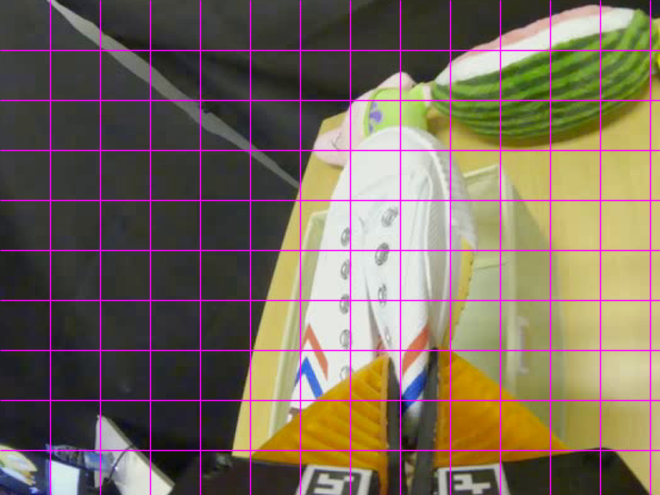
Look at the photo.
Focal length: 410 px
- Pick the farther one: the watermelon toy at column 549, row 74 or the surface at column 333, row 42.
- The surface at column 333, row 42.
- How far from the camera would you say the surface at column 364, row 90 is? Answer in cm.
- About 74.6 cm.
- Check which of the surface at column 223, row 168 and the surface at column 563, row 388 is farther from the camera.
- The surface at column 223, row 168.
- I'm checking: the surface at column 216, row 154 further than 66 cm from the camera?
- Yes.
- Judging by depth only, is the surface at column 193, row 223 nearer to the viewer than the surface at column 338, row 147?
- No.
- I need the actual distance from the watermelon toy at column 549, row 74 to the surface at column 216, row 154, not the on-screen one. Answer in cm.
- About 79.7 cm.
